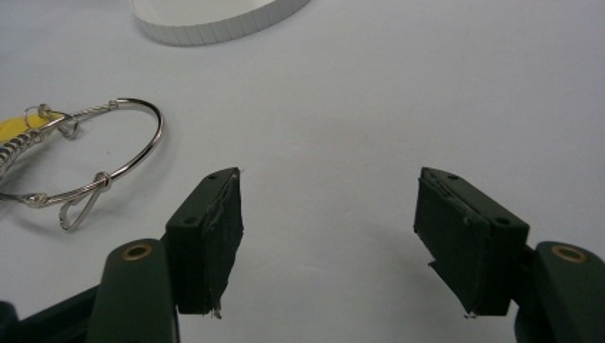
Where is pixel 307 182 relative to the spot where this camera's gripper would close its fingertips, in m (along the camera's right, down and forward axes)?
(-0.006, -0.001, 0.034)

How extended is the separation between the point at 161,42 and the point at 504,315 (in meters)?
0.264

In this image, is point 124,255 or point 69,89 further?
point 69,89

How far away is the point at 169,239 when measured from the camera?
0.219 feet

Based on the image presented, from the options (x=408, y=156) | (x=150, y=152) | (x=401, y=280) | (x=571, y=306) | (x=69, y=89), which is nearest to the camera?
(x=571, y=306)

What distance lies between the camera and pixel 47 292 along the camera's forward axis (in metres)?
0.136

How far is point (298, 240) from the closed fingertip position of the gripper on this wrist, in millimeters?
31

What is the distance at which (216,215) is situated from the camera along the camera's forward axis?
0.247 feet

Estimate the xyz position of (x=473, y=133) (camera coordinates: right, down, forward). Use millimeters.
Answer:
(81, -18, 146)

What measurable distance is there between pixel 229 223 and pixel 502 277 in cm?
6.6

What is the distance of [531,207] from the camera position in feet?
0.403

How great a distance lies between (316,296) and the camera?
11.7cm

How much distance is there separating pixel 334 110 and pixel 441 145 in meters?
0.057

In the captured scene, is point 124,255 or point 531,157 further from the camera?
point 531,157

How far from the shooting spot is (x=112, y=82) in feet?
0.720

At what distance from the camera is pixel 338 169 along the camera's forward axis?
5.80 inches

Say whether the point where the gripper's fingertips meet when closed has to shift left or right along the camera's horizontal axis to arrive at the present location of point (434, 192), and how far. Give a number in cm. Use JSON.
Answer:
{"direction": "right", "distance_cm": 2.7}

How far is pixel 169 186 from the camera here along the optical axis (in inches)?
6.21

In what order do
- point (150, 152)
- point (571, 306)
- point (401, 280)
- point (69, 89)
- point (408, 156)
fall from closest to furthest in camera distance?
1. point (571, 306)
2. point (401, 280)
3. point (408, 156)
4. point (150, 152)
5. point (69, 89)

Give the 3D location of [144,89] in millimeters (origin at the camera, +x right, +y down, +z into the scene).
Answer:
(-106, -55, 208)

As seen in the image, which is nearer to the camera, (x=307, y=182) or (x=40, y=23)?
(x=307, y=182)

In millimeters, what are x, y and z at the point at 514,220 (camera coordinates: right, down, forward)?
(45, 11, 66)

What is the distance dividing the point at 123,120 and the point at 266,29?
11.5cm

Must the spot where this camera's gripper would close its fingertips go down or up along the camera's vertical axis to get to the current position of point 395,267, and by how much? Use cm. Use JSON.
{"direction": "down", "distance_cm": 3.0}

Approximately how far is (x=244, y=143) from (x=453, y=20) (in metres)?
0.152

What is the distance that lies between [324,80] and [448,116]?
71 mm

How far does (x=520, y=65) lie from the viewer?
0.166m
